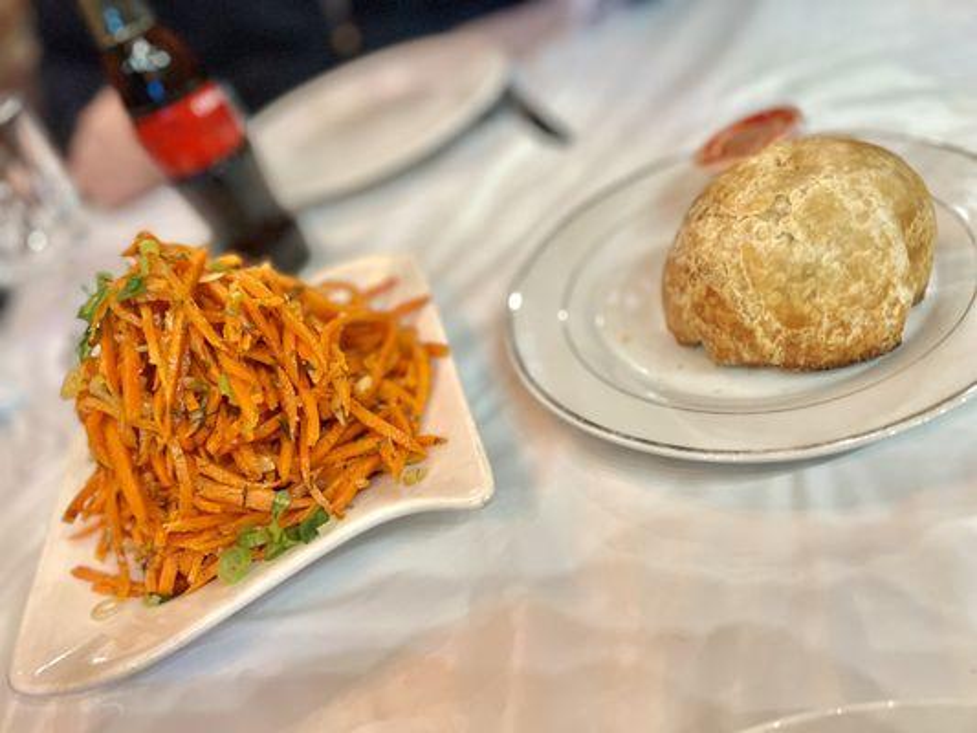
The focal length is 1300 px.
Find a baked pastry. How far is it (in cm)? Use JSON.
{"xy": [801, 257], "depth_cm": 51.4}
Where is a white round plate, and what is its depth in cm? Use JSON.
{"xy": [376, 116], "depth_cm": 91.8}
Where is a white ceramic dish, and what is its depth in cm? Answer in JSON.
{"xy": [182, 620], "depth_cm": 51.3}
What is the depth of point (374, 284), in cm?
67.0
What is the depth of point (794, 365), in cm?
53.4
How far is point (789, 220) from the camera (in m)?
0.52
